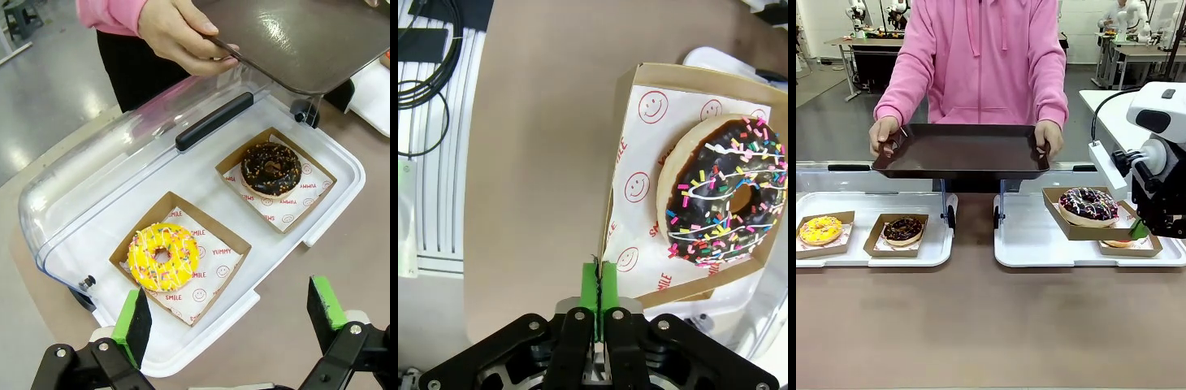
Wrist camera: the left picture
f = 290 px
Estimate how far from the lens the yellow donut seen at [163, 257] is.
38.1 centimetres

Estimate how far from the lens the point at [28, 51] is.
237.1 centimetres

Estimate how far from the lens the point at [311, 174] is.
44.6 centimetres

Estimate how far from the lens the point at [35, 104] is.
194.7 centimetres

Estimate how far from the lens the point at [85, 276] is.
37.8 centimetres

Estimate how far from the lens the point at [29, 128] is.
182.6 centimetres

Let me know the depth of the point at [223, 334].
35.1 centimetres

